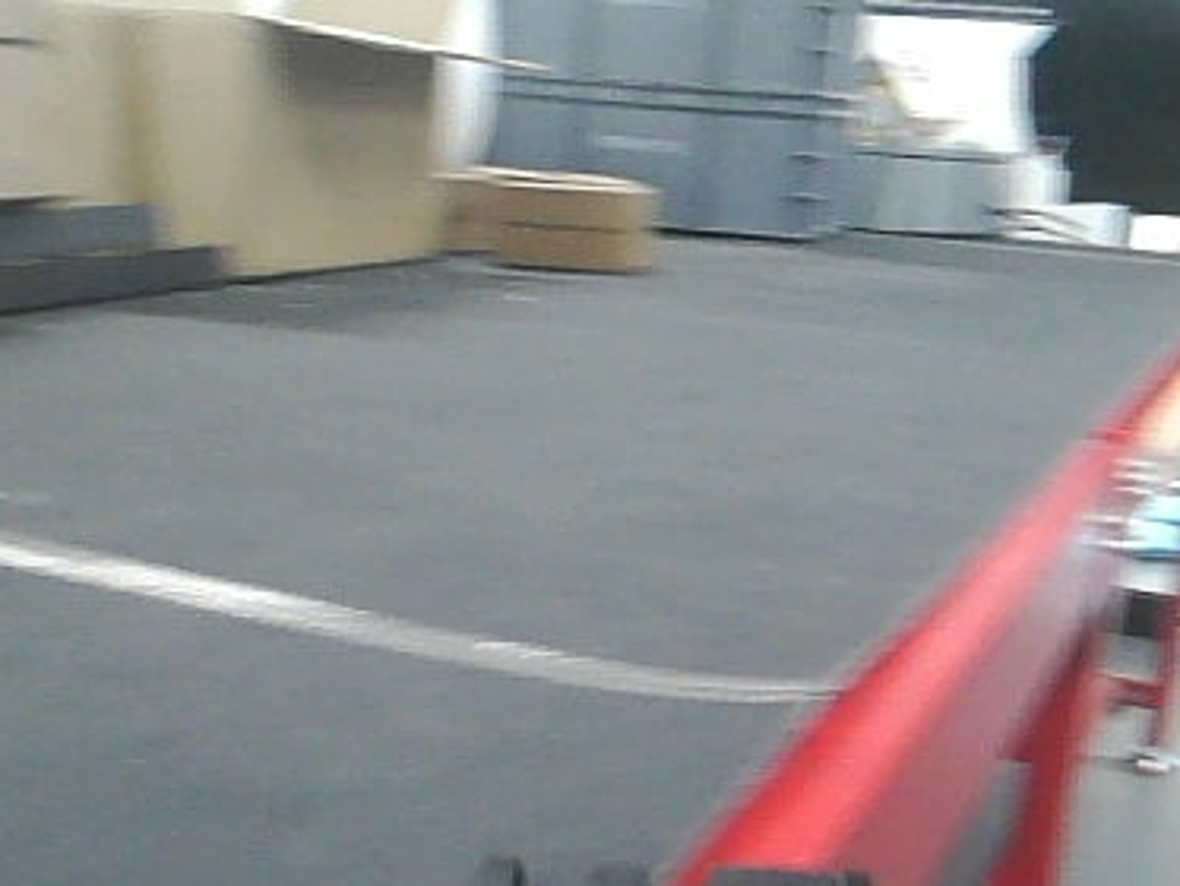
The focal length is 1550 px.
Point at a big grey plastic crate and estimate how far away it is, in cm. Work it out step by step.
Location: (735, 162)
Edge pixels: (495, 146), (845, 171)
Size in pixels = sqrt((845 - 495)**2 + (171 - 146)**2) = 351 px
Physical size ~ 55.7 cm
Depth = focal length * physical size / size in pixels = 1550 * 55.7 / 351 = 246.0 cm
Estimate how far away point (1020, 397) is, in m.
1.259
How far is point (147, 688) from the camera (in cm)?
54.0
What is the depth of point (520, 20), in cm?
242.7
